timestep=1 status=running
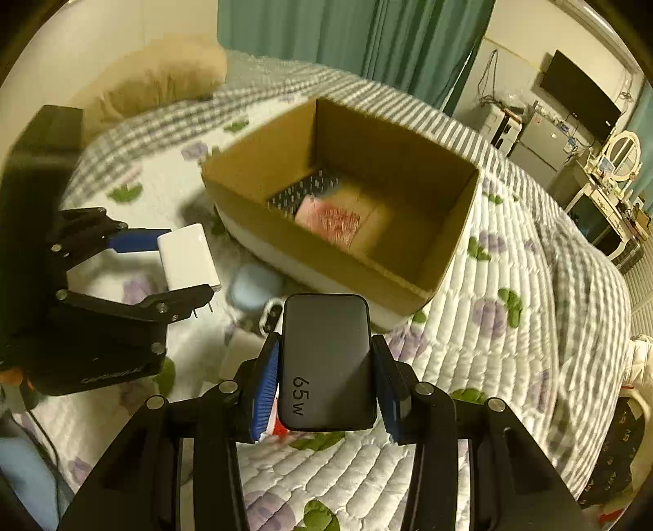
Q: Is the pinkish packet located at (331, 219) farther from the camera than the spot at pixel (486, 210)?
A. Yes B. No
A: B.
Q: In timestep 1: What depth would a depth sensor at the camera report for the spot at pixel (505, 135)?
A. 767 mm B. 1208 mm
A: B.
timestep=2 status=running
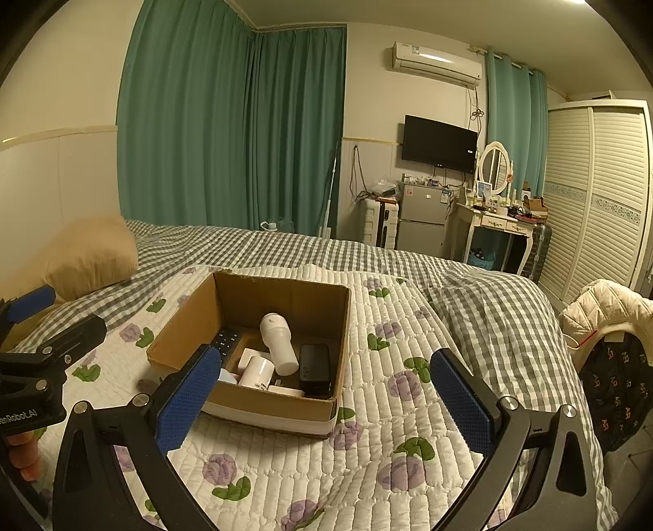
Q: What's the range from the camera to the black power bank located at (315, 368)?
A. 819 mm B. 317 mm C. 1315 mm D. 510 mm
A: B.
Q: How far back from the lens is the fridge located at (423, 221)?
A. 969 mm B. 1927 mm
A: B.
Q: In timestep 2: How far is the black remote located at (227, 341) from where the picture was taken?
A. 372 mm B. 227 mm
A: A.
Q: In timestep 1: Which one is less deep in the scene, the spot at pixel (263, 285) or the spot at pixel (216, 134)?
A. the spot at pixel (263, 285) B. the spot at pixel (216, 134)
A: A.
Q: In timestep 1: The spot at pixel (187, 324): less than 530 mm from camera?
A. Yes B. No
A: A.
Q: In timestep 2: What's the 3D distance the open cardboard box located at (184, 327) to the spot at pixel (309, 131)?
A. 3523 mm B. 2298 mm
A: B.
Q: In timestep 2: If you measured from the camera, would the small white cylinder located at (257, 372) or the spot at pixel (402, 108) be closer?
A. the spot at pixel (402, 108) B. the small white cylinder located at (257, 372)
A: B.
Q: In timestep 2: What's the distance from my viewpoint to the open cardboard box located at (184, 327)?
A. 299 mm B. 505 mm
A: A.
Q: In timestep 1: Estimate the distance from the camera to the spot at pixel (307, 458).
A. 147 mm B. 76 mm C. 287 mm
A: A.
